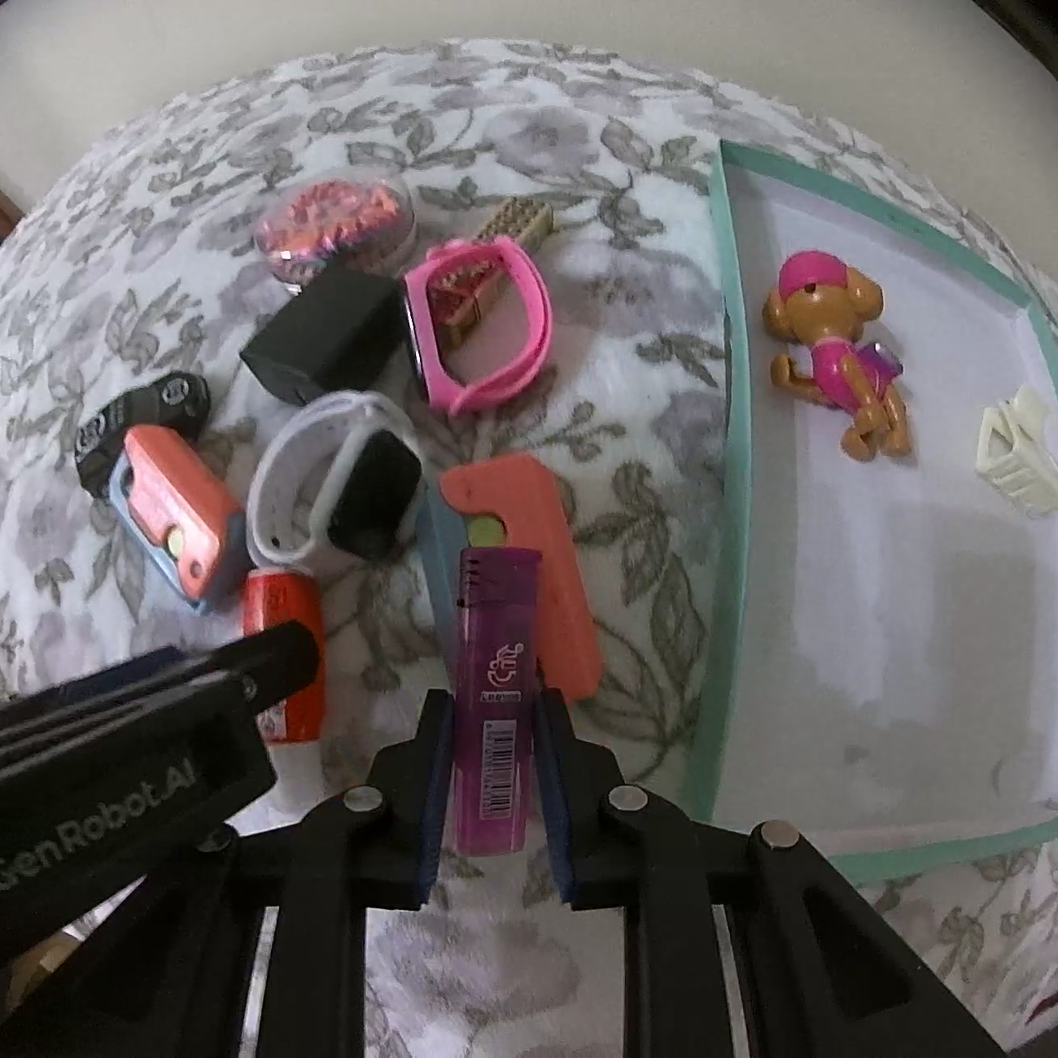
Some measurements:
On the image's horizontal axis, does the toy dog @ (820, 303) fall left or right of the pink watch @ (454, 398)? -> right
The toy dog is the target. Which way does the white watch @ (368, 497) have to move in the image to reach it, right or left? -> right
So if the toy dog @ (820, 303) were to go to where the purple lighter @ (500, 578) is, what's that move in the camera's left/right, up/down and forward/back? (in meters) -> left by 0.111 metres, then down by 0.094 metres, then back by 0.007 metres
